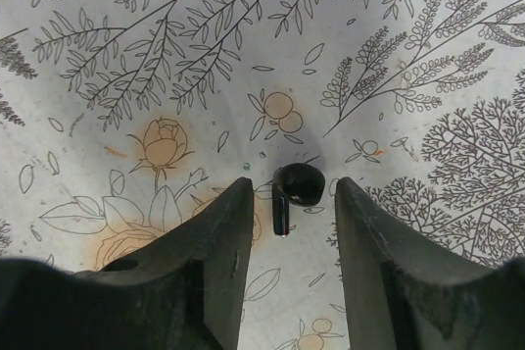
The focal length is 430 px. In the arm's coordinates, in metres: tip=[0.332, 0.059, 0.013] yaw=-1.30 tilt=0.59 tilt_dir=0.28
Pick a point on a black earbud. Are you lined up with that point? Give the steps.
Black earbud: pixel (299, 181)
Spot straight below the gripper: (293, 182)
Offset right in the picture: about 0.002 m
Offset up in the picture: about 0.000 m
Picture right, in the arm's axes = (cos(yaw), sin(yaw)) = (cos(-1.30), sin(-1.30)) = (0.267, -0.964)
Picture up, in the arm's axes = (-sin(yaw), cos(yaw)) = (0.964, 0.267)
Move = offset right * picture right + offset up * picture up = 0.002 * (0.267, -0.964) + 0.000 * (0.964, 0.267) = (0.001, -0.002) m
Target = tip + move = (0.332, 0.059) + (0.001, -0.002) = (0.333, 0.057) m
Length of the move = sqrt(0.001^2 + (-0.002)^2) = 0.002 m
Lined up (within 0.02 m)? 0.002 < 0.02, so yes
